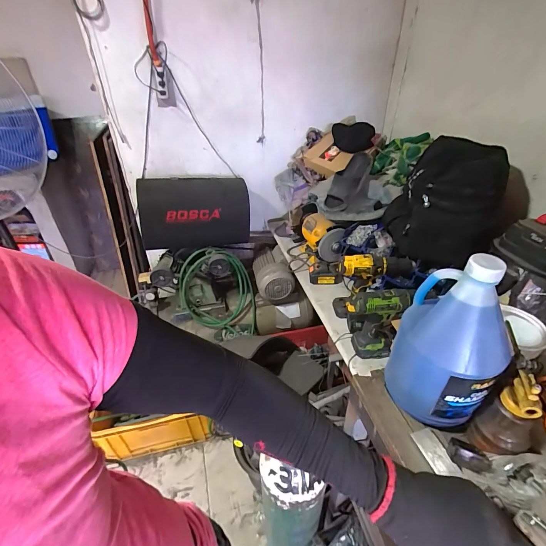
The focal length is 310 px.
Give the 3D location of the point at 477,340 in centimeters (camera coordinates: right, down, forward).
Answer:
(26.4, 8.7, 39.8)

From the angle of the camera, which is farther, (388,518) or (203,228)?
(203,228)

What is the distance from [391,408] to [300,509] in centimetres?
37.2

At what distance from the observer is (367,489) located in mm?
336

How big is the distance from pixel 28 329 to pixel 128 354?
85 mm

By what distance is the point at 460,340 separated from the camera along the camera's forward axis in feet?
1.33

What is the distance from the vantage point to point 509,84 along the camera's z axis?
1.06 meters

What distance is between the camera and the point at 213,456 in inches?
58.40

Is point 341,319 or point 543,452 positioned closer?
point 543,452

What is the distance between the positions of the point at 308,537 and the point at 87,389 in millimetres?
931

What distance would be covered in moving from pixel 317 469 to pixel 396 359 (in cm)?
22.9

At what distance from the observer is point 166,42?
1.24 m

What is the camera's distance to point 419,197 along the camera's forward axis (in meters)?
1.02

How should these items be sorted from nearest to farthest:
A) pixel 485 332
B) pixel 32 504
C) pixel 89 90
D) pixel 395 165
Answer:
pixel 32 504
pixel 485 332
pixel 395 165
pixel 89 90

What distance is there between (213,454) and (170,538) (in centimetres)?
130.0

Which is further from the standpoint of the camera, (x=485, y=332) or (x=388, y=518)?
(x=485, y=332)

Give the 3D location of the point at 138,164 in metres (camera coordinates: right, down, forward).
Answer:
(-0.629, -0.504, 1.435)

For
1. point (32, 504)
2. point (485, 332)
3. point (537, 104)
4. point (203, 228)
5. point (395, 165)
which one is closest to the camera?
point (32, 504)

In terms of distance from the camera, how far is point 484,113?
116.9 cm

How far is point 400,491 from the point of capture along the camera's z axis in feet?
1.07

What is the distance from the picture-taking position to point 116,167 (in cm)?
153.6

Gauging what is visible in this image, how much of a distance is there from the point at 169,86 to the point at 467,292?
149.6cm

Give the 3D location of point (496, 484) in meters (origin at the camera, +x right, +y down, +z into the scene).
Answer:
(0.298, 0.282, 0.411)
